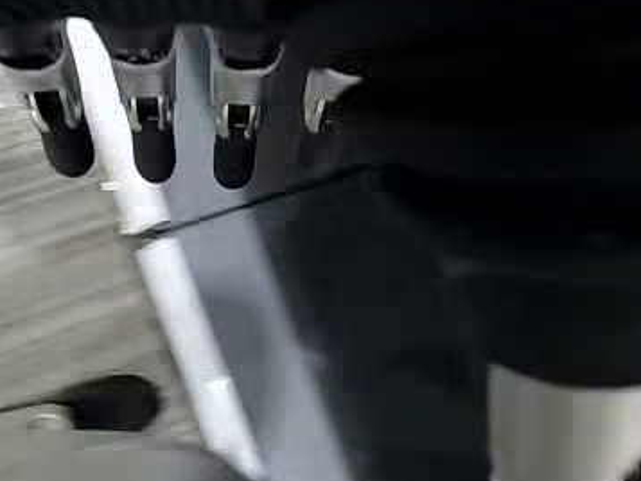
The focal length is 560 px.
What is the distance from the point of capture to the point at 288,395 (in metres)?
0.515

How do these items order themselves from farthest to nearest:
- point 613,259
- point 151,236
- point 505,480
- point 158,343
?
1. point 158,343
2. point 151,236
3. point 505,480
4. point 613,259

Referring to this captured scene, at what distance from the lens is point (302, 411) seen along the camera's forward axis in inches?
20.38

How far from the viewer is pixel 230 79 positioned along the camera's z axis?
0.500 feet

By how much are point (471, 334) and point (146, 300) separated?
1.948ft

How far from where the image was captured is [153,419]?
593mm

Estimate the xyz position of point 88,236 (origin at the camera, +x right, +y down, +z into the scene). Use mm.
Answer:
(-264, -6, 610)

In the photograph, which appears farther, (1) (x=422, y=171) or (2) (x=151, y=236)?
(2) (x=151, y=236)

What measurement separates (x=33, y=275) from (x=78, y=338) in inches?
3.35

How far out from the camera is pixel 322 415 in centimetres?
52.4

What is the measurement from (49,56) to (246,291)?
0.405 m

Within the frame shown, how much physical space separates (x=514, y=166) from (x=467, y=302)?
1.8 centimetres

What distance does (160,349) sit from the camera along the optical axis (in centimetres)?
61.3

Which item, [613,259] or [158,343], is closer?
[613,259]

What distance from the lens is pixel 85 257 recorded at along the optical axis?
23.74 inches

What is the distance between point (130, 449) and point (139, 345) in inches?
20.29

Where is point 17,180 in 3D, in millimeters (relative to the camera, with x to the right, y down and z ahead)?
(-340, -69, 594)

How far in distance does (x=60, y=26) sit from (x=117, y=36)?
0.49 inches

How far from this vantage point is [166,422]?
59.9 cm

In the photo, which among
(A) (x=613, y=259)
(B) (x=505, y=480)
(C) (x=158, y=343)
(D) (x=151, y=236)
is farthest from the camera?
(C) (x=158, y=343)

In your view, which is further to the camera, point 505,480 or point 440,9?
point 505,480

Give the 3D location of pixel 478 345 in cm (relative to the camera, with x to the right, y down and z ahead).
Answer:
(1.8, 1.2, 6.8)

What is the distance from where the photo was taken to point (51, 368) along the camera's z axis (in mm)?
564
